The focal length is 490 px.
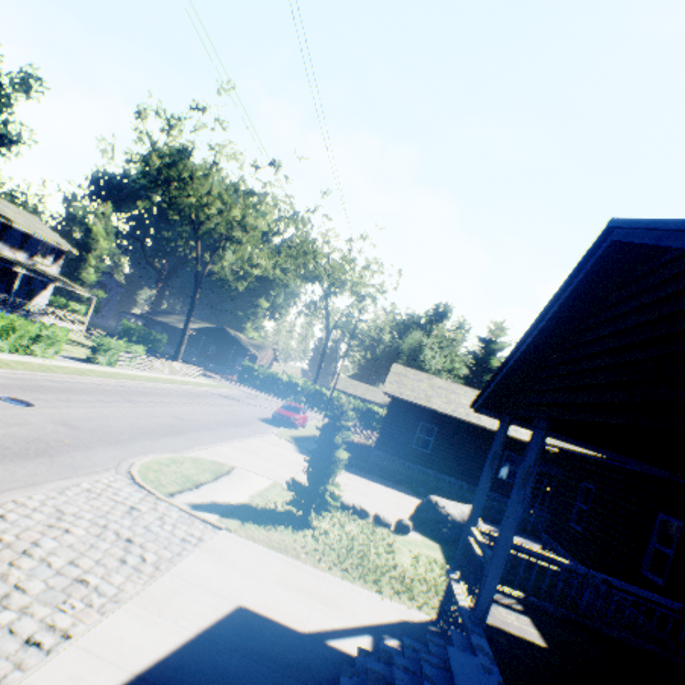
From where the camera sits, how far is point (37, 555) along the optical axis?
271 inches

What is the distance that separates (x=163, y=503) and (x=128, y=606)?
14.3 feet

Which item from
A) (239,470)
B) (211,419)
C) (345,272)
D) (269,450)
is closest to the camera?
(239,470)

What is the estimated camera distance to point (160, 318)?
77.9 metres

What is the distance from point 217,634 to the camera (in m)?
6.72

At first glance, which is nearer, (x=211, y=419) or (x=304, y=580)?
(x=304, y=580)

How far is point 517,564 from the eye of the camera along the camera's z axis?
17.5 m

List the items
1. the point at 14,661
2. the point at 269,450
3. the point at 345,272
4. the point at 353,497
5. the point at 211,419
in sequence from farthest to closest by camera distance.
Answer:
the point at 345,272, the point at 211,419, the point at 269,450, the point at 353,497, the point at 14,661

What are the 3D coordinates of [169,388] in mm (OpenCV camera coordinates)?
(-11973, 3222, 32672)

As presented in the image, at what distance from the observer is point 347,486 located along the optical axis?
20.5 metres

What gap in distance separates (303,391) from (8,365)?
43.7 m

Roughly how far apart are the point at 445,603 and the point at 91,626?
22.7 feet

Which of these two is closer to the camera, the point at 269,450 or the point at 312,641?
the point at 312,641

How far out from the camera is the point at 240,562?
30.6 ft

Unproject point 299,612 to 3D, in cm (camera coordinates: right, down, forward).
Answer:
(-75, 470, 821)

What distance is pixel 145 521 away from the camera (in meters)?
9.45

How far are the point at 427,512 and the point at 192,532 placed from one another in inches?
397

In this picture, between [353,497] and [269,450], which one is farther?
[269,450]

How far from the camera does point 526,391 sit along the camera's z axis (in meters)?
9.25

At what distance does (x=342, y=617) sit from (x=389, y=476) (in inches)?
696

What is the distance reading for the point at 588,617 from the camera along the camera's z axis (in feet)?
46.4

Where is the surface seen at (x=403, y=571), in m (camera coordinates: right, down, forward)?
(1.51, 5.85, 12.20)

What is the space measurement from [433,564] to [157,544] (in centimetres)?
835
